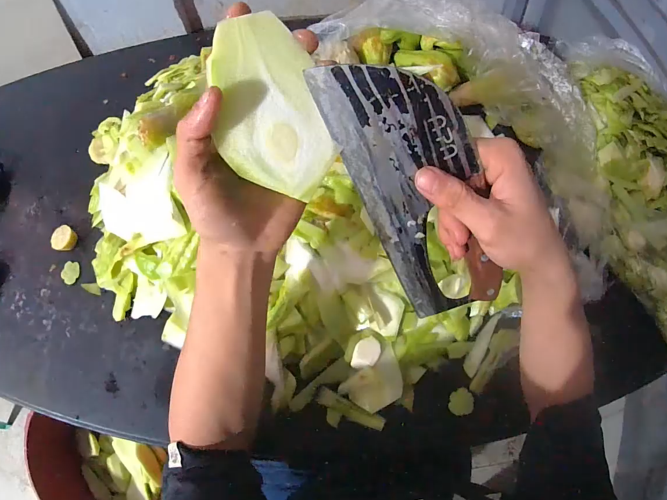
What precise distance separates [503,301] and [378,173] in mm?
281

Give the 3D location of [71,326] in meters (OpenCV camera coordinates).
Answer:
(-0.363, 0.120, 0.398)

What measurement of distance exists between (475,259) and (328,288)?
0.179m

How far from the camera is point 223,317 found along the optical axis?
250mm

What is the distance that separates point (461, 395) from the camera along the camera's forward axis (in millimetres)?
378

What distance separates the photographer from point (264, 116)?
0.638 feet

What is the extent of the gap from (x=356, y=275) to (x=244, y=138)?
0.229 meters

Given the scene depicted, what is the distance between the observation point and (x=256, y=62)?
181mm

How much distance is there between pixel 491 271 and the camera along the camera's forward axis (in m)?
0.268

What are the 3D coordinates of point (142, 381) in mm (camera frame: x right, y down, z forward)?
(-232, 175, 383)

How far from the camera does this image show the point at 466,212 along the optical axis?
0.212m

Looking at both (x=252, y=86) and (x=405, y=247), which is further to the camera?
(x=405, y=247)

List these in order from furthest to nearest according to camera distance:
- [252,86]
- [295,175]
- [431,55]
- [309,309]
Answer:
[431,55] → [309,309] → [295,175] → [252,86]

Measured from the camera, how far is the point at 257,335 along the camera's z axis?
0.919ft

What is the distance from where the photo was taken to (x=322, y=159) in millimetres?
216

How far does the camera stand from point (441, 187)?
0.216 metres

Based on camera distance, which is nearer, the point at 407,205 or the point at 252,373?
the point at 407,205

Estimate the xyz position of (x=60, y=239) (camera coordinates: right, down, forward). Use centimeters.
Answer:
(-40.5, -0.7, 42.0)

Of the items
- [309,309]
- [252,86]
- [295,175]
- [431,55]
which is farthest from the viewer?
[431,55]

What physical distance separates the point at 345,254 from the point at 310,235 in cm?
4.3

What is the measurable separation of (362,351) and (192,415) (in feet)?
0.641

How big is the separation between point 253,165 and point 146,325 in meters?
0.311
